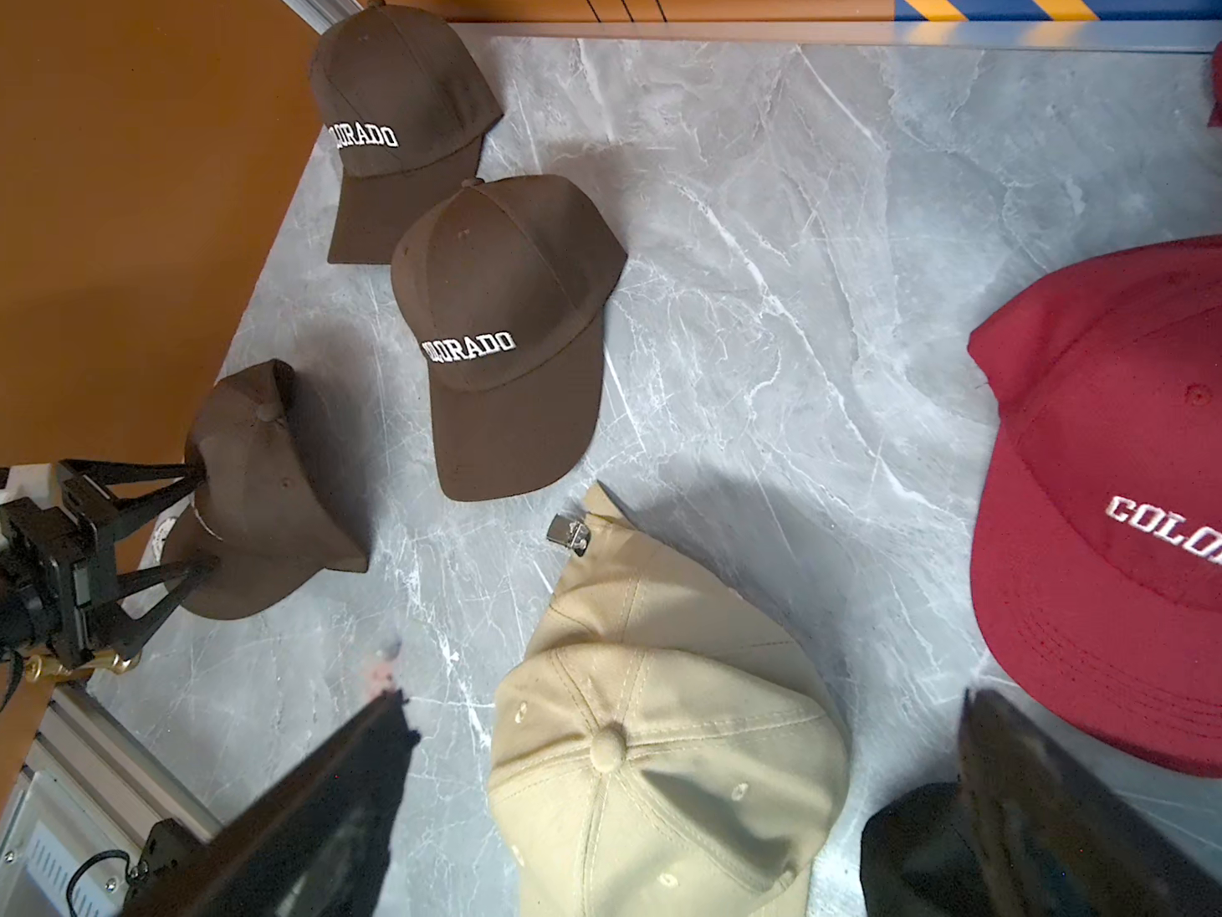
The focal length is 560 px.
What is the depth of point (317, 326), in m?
0.558
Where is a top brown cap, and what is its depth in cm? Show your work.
Position in the image: (409, 106)
Edges: (334, 136), (497, 119)
Span in pixels = sqrt((497 - 334)**2 + (136 - 119)**2) = 164 px
True span ~ 14.1 cm
Depth = focal length * true span / span in pixels = 560 * 14.1 / 164 = 48.1 cm
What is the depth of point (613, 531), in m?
0.377
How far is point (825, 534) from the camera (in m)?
0.358
